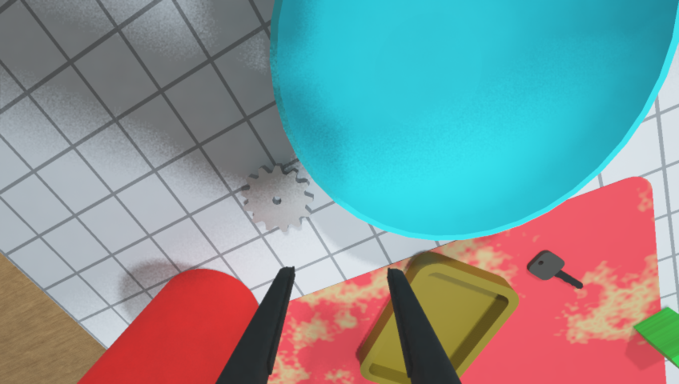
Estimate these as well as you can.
The approach-axis offset between the TCP and the gear is eleven centimetres.
The jaws are nearer to one of the bowl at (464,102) and the cube, namely the bowl.
To center the tray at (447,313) on the tool axis, the gripper moves nine centimetres to the right and thirteen centimetres down.
The mug is at a depth of seventeen centimetres.
The gripper-frame move from the fingertips to the surface at (459,315) is ten centimetres to the right, thirteen centimetres down and ten centimetres forward.
Along the gripper's own axes, the surface at (356,275) is offset from the fingertips by one centimetre to the right, nine centimetres down and eleven centimetres forward.
